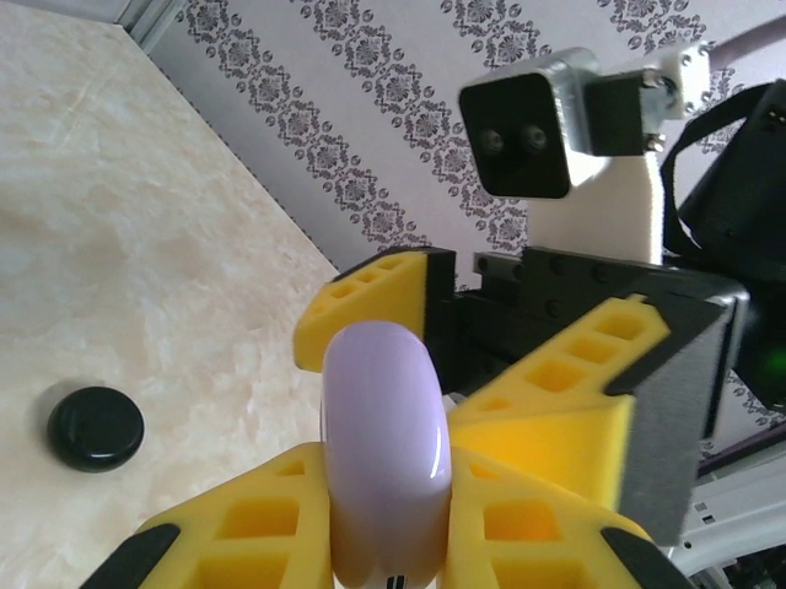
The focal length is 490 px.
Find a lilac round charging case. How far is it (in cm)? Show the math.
Position in the image: (381, 454)
Edge pixels: (324, 460), (450, 450)
Span in pixels = sqrt((450 - 324)^2 + (460 - 450)^2) = 126 px
Physical span: about 1.9 cm
Distance from the camera = focal length * physical span / span in pixels = 490 * 1.9 / 126 = 7.4 cm
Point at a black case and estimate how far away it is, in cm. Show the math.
Position in the image: (96, 427)
Edge pixels: (63, 397), (127, 460)
Span in pixels = sqrt((127 - 63)^2 + (460 - 397)^2) = 90 px
Physical span: about 4.9 cm
Distance from the camera = focal length * physical span / span in pixels = 490 * 4.9 / 90 = 26.7 cm
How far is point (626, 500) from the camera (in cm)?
10.0
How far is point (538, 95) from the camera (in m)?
0.142
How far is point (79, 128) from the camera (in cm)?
42.4
